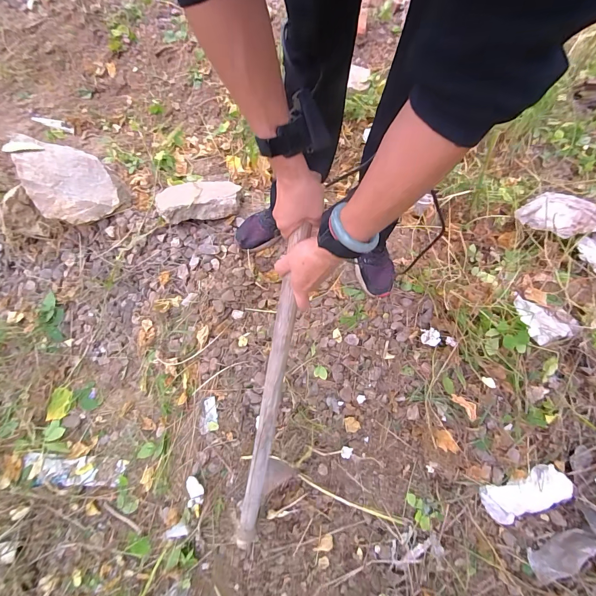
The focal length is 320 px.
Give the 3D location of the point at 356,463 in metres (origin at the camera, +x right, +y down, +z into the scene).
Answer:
(0.134, 0.382, 0.740)

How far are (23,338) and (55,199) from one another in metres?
0.39

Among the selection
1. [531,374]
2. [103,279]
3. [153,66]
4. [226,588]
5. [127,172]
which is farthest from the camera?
[153,66]

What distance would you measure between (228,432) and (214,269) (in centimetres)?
40.0

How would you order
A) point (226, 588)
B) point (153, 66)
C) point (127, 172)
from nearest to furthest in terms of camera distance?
1. point (226, 588)
2. point (127, 172)
3. point (153, 66)

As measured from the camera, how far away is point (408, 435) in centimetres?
74.0

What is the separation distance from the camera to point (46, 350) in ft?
2.79

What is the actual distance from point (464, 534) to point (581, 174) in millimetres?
1134

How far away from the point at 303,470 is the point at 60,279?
815mm

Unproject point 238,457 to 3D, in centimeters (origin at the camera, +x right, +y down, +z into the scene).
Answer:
(-13.7, 36.7, 73.6)

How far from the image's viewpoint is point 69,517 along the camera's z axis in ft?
2.25

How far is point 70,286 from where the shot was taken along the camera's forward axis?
34.49 inches

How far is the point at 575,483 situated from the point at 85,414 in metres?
1.10

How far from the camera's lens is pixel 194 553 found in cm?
65.3

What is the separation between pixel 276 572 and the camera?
64.7 centimetres

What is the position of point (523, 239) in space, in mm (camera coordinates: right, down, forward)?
(633, -165, 899)

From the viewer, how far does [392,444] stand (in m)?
0.75

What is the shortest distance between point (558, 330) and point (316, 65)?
0.75 meters

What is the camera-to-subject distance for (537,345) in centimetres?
70.3

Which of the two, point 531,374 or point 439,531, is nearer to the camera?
point 439,531

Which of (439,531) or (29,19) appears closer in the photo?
(439,531)

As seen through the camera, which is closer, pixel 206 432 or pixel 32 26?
pixel 206 432

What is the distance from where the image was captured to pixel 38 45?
1387 millimetres
